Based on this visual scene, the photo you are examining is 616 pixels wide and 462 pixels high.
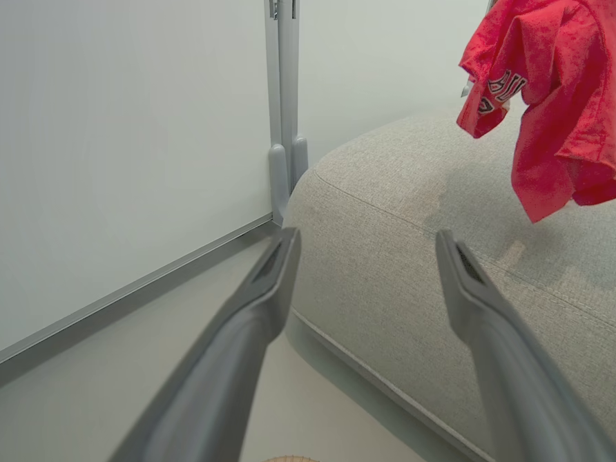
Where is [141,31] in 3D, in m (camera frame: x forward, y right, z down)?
(0.454, -0.215, -0.261)

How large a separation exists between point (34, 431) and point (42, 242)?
257 mm

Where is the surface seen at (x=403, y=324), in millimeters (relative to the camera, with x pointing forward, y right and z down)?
(350, 103, 100)

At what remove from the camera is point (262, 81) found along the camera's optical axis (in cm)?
61.9

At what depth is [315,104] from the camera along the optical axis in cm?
74.2

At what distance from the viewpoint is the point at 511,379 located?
59 mm

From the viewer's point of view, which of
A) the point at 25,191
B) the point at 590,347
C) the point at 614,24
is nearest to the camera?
the point at 614,24

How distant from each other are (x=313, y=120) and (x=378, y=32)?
0.283 metres

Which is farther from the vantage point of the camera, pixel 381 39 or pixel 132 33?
pixel 381 39

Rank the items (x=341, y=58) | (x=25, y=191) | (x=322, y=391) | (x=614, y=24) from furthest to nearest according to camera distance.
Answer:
(x=341, y=58) → (x=322, y=391) → (x=25, y=191) → (x=614, y=24)

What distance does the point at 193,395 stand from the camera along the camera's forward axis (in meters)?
0.062

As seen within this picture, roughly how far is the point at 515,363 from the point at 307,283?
39.1 centimetres

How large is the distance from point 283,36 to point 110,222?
0.431m

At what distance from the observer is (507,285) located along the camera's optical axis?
0.918ft

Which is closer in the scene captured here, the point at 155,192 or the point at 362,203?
the point at 362,203

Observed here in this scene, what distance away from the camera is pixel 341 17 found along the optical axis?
67.9cm

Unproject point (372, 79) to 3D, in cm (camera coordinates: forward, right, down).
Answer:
(84.6, 16.9, -39.7)

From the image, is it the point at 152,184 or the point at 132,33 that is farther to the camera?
the point at 152,184

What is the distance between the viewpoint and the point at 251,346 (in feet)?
0.243

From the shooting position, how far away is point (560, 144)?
0.700 feet

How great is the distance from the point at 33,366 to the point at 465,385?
633 millimetres

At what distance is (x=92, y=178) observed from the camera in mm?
494

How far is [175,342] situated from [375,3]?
0.811 m
